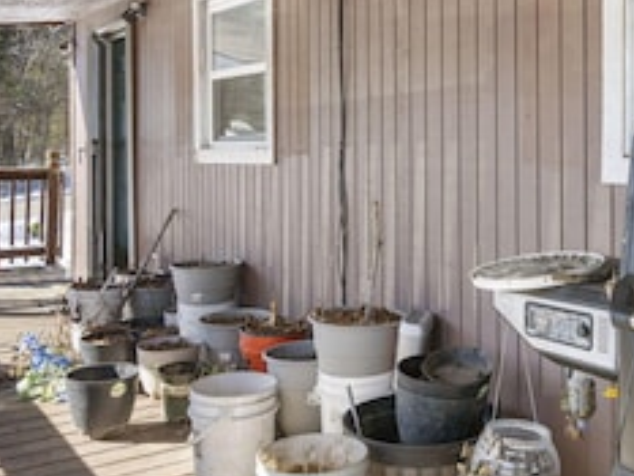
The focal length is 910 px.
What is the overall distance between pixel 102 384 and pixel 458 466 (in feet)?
6.44

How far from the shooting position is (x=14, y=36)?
15.4 metres

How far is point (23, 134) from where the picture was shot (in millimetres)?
16132

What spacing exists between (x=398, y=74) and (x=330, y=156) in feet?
2.32

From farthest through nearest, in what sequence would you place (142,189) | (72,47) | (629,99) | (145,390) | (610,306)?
(72,47)
(142,189)
(145,390)
(629,99)
(610,306)

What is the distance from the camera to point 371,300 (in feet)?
13.2

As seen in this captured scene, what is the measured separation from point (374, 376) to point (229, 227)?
92.2 inches

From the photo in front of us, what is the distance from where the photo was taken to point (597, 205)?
272 cm

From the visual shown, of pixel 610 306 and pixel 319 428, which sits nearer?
pixel 610 306

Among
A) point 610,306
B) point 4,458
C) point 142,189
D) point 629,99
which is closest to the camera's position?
point 610,306

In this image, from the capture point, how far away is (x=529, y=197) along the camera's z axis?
3022 millimetres

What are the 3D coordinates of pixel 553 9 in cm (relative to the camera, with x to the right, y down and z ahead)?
(77, -75, 287)

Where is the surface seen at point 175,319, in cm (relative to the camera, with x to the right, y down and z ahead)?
(-81, 47, 568)

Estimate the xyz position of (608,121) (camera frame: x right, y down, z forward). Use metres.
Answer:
(0.88, -0.35, 2.64)

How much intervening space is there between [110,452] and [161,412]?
0.56 m

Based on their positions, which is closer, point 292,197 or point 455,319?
point 455,319

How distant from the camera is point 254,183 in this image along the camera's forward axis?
516 centimetres

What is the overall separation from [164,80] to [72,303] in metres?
1.59

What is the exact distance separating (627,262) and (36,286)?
7.84 metres

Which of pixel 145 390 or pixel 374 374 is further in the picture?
pixel 145 390

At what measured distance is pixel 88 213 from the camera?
813 centimetres

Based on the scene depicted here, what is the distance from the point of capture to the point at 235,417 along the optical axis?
337cm

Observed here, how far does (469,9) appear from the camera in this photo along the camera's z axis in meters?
3.28
